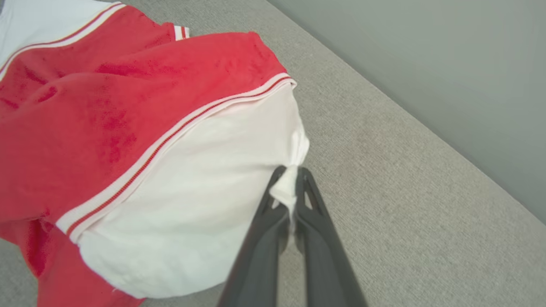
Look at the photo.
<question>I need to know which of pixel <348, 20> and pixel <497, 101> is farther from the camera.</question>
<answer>pixel <348, 20></answer>
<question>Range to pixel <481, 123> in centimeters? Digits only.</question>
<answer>36.9</answer>
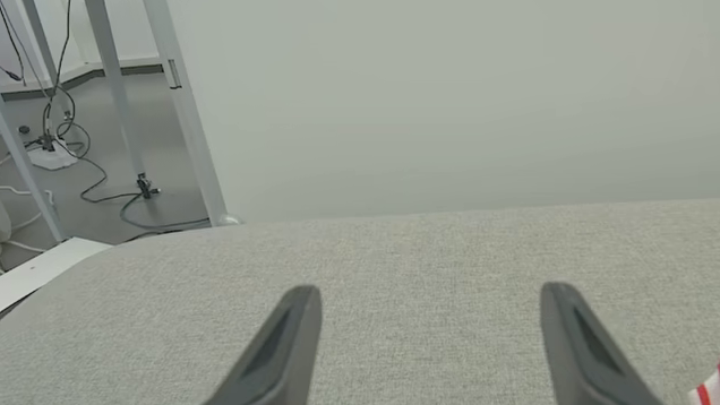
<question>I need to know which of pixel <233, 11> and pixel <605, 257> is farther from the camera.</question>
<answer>pixel <233, 11></answer>
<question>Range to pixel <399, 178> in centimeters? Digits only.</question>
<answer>65.7</answer>
